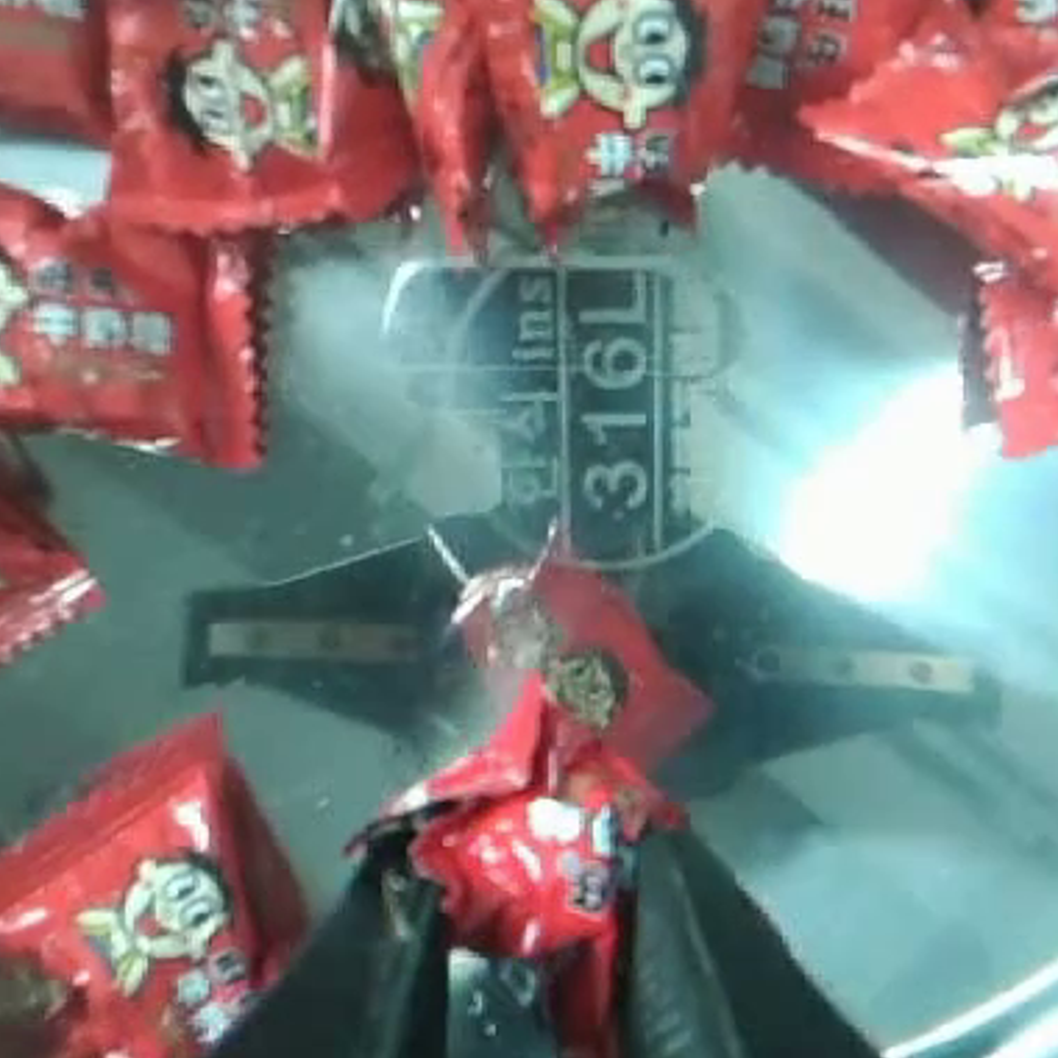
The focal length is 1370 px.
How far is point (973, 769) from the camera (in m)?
0.16
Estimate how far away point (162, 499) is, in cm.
16.1
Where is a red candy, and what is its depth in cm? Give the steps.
Position in the image: (251, 123)
Edge pixels: (112, 93), (396, 93)
Size in pixels = 396 - 112 = 284 px
True size ~ 2.9 cm
Depth = focal length * true size / size in pixels = 1370 * 2.9 / 284 = 14.0 cm
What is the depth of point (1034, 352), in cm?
13.9
